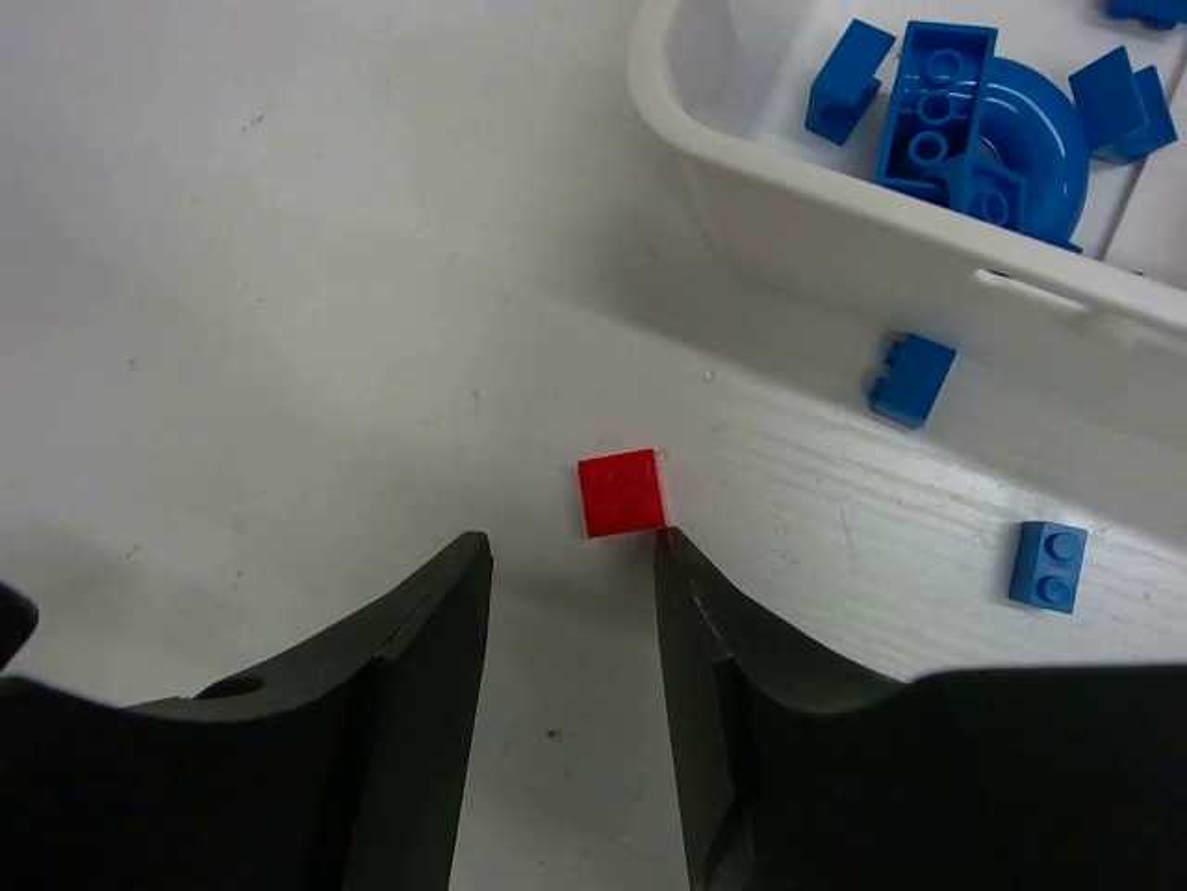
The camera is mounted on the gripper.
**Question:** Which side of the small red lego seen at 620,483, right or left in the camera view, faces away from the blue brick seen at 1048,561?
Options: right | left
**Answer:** left

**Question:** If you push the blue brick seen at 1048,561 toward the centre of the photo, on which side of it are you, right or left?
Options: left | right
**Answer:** right

